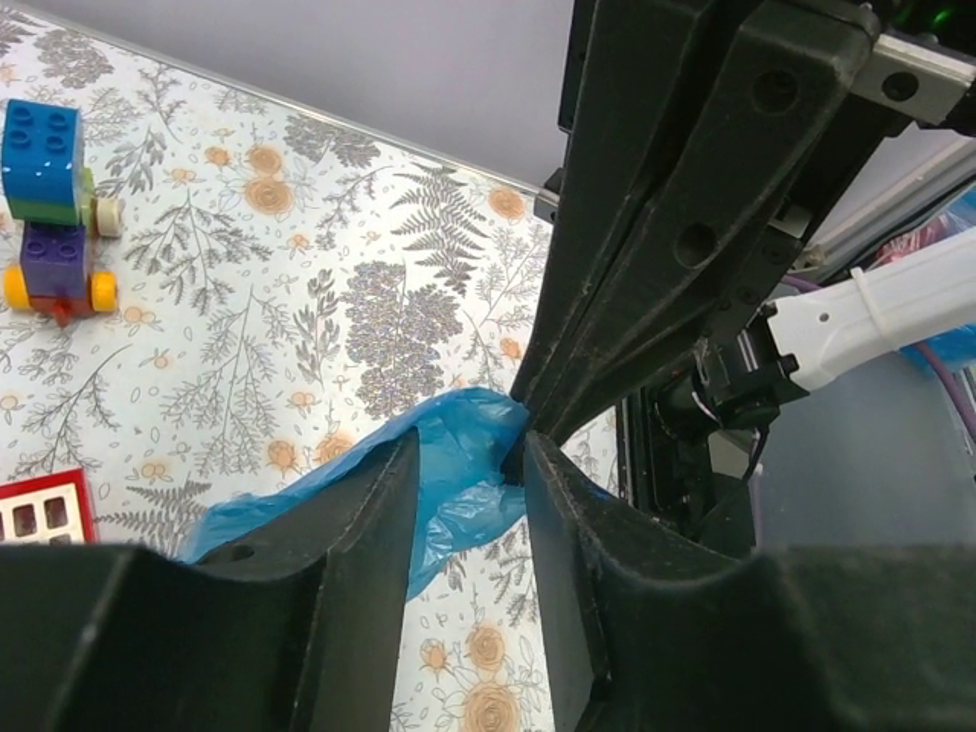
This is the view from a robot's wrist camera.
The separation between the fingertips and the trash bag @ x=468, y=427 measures 0.005 m.
